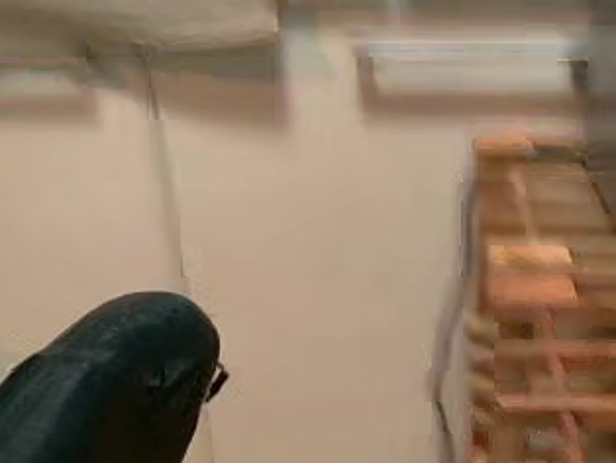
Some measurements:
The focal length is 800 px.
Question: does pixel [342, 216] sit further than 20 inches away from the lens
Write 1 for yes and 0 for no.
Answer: 1

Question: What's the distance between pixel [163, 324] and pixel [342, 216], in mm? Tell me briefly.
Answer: From pixel [163, 324] to pixel [342, 216] it is 668 millimeters.

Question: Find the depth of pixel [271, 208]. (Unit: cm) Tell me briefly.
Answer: From the lens, pixel [271, 208] is about 76.5 centimeters away.

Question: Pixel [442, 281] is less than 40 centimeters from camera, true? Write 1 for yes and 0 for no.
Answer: 0

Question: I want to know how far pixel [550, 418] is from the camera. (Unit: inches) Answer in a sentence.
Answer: In this image, the depth of pixel [550, 418] is roughly 14.8 inches.

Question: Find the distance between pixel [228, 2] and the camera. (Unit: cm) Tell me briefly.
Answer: Pixel [228, 2] appears at a camera distance of 65.8 centimeters.

